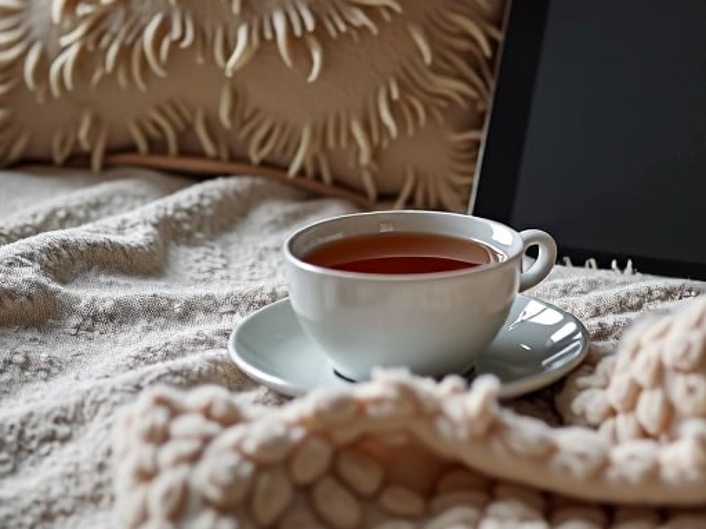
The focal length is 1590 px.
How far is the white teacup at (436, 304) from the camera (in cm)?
77.8
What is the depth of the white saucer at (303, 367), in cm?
83.5
